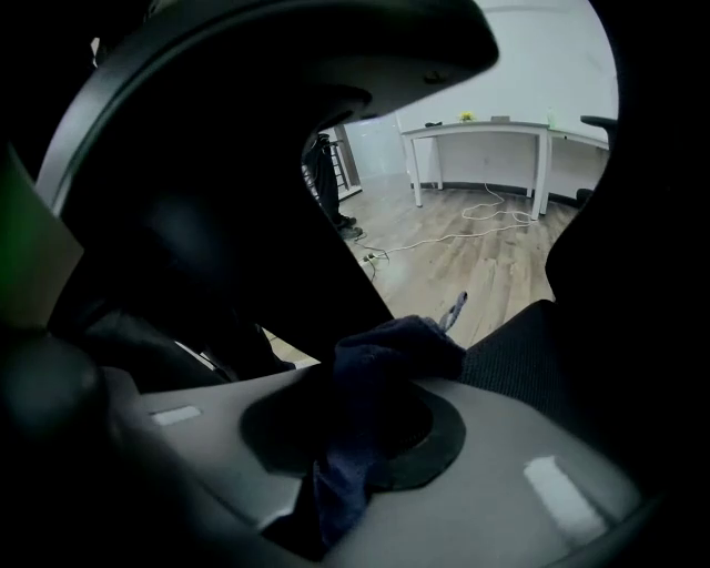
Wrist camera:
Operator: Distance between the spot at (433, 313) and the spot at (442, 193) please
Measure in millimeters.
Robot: About 1772 millimeters, straight-line.
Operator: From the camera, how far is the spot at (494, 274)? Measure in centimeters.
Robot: I'd estimate 70.8 centimeters.
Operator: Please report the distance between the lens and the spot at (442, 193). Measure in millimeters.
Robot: Depth: 1754 millimeters.
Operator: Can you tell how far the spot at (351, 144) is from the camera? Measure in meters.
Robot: It's about 2.551 meters away.
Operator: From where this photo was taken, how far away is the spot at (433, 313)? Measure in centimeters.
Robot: I'd say 66.9 centimeters.
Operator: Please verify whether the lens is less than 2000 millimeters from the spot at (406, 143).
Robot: yes
